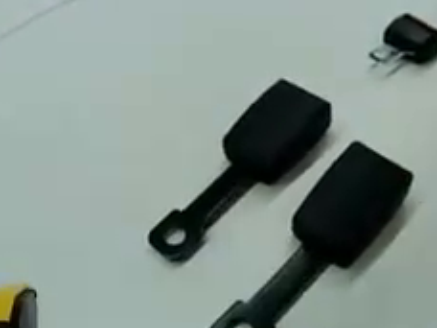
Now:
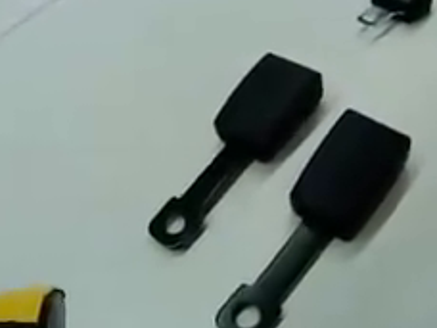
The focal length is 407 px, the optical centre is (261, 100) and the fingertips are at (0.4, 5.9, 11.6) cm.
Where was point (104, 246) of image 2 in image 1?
[101, 252]
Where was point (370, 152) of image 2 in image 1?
[373, 184]
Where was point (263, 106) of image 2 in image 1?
[272, 130]
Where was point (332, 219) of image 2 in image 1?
[331, 245]
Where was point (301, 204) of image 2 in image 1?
[302, 228]
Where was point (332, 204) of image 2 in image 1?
[332, 231]
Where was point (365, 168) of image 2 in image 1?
[367, 199]
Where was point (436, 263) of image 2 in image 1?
[427, 295]
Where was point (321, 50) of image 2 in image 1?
[332, 81]
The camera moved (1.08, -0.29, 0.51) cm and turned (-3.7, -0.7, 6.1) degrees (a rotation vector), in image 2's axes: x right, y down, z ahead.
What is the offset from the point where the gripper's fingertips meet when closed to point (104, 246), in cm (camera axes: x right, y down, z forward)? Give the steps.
Match in image 1: (101, 252)
Lens distortion: too large to triangulate
Depth by eye ≈ 22.4 cm
Right of the camera ≈ -9.6 cm
Down from the camera ≈ 8.9 cm
Offset = (right, down, depth) - fingertips = (-9.6, 8.9, 22.4) - (0.4, 5.9, 11.6) = (-10.0, 3.0, 10.8) cm
If I closed now, would that point be between the fingertips? no
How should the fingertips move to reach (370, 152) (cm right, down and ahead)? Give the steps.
Match in image 1: (373, 184)
Lens distortion: too large to triangulate
Depth by eye ≈ 23.1 cm
Right of the camera ≈ 6.4 cm
Down from the camera ≈ 3.0 cm
Offset = (right, down, depth) - fingertips = (6.4, 3.0, 23.1) - (0.4, 5.9, 11.6) = (6.0, -2.9, 11.5) cm
If I closed now, would that point be between the fingertips? no
